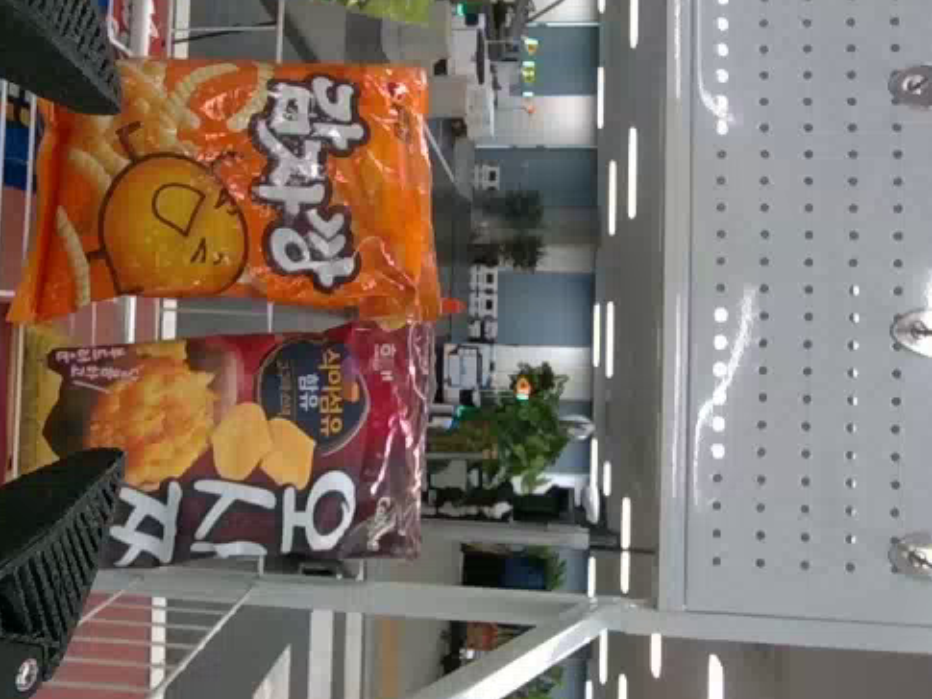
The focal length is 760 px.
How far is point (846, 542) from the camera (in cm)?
43.0
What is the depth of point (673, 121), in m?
0.45
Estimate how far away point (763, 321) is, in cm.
44.1
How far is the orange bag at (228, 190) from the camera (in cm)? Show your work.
Actual size ≈ 21.3 cm
Edges: (38, 191), (428, 189)
Apparent size = √((428 - 38)² + (191 - 189)²) = 390 px
Depth = focal length × actual size / apparent size = 760 × 21.3 / 390 = 41.5 cm
